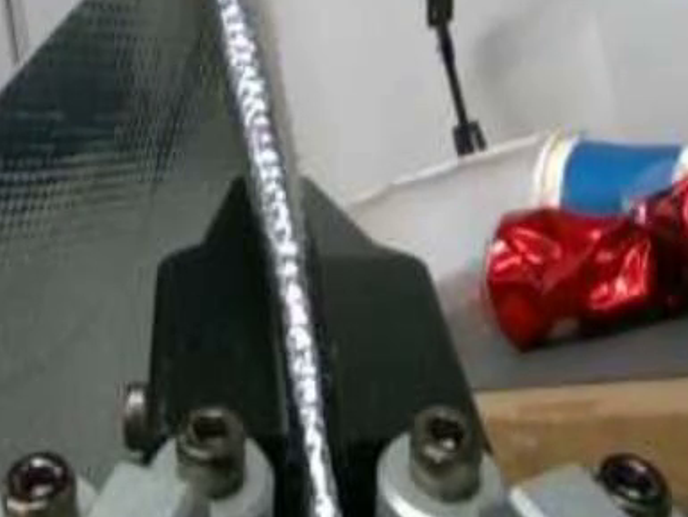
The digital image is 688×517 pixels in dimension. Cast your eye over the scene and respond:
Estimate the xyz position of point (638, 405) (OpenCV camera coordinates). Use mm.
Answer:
(89, 34, 289)

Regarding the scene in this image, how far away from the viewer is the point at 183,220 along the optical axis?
172 millimetres

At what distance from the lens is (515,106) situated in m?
1.144

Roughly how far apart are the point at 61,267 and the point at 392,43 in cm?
115.9

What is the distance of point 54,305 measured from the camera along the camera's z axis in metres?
0.171

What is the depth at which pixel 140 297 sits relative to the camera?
174mm

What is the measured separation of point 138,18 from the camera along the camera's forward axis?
0.166 metres

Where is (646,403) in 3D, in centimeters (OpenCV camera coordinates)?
(9.1, 3.3, 28.7)

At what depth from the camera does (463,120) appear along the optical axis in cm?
104.7

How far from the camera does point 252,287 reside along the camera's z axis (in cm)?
11.7

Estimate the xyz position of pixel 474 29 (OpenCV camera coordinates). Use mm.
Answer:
(167, -227, 1180)

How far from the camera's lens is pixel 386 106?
1326 mm

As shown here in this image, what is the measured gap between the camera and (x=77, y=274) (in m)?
0.171
